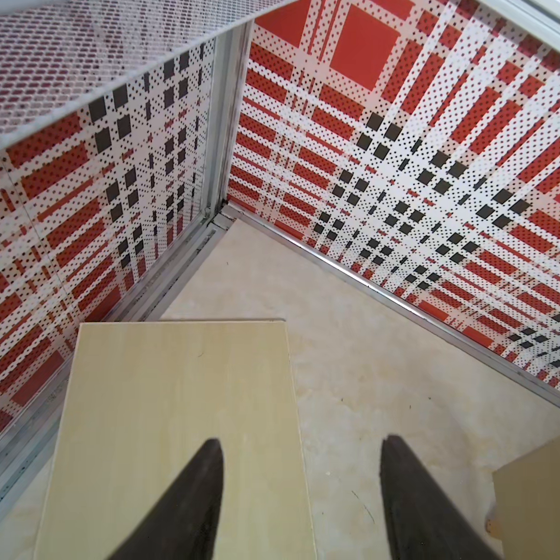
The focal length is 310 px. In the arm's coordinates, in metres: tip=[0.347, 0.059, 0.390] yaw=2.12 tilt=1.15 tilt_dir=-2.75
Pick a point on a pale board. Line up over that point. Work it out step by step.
Pale board: at (173, 383)
Going straight down, the gripper lands at: (199, 514)
Offset right in the image: about -0.060 m
Offset up in the image: about 0.139 m
Image right, in the arm's axes = (cos(yaw), sin(yaw)) = (cos(2.12), sin(2.12)) = (-0.522, 0.853)
Image up, in the arm's axes = (-sin(yaw), cos(yaw)) = (-0.853, -0.522)
Move = offset right * image right + offset up * image up = -0.060 * (-0.522, 0.853) + 0.139 * (-0.853, -0.522) = (-0.087, -0.124) m
Target = tip + move = (0.347, 0.059) + (-0.087, -0.124) = (0.260, -0.065) m
Distance to move = sqrt((-0.087)^2 + (-0.124)^2) = 0.151 m
Lined up to begin with (within 0.02 m)? 0.151 >= 0.02, so no
